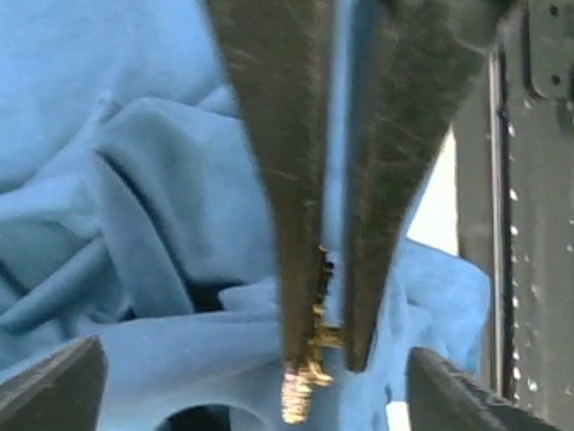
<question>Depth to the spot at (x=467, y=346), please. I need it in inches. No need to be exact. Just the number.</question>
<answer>15</answer>
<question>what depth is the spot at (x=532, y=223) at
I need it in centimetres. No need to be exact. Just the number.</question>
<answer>39</answer>
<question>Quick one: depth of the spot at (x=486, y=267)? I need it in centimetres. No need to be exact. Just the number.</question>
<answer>39</answer>
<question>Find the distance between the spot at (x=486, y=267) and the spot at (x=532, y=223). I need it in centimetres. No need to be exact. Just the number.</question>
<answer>4</answer>
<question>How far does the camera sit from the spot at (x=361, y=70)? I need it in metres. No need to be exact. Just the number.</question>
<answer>0.10</answer>
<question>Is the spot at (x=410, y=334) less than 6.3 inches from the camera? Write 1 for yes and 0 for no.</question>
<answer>0</answer>
